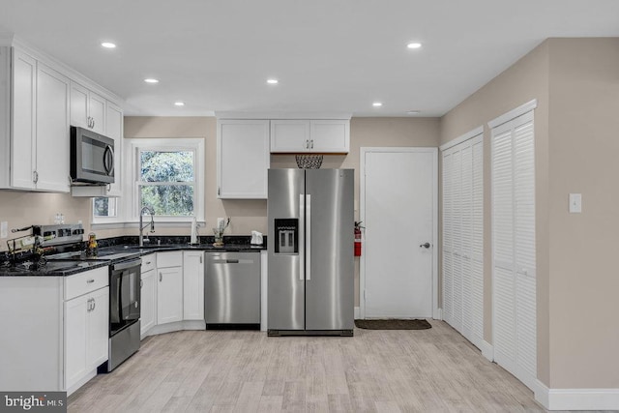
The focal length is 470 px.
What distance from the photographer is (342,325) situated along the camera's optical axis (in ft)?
16.4

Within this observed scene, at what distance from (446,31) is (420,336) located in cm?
314

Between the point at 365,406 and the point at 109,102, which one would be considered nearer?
the point at 365,406

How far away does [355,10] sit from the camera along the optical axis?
274cm

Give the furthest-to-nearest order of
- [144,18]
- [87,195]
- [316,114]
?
1. [316,114]
2. [87,195]
3. [144,18]

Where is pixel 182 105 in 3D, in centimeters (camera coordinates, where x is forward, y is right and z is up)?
(518, -140, 111)

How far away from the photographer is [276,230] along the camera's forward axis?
16.5 ft

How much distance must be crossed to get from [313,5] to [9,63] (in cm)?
209

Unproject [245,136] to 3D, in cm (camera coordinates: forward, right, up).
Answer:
(545, -74, 81)

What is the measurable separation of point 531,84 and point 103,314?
143 inches

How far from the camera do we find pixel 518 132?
3582 mm

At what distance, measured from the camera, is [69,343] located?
10.2 feet

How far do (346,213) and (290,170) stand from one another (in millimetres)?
750

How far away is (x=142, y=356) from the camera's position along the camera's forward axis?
425cm

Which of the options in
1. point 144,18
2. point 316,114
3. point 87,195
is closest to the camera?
point 144,18

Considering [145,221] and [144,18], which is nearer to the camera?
[144,18]

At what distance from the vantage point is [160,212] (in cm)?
579

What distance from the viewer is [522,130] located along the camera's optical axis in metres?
3.51

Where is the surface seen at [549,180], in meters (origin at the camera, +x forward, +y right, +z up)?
(3.10, 1.58, 0.17)

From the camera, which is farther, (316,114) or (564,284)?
(316,114)

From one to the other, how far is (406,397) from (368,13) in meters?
2.54

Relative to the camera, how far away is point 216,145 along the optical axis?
5.73 metres

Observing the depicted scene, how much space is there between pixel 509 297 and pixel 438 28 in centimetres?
214
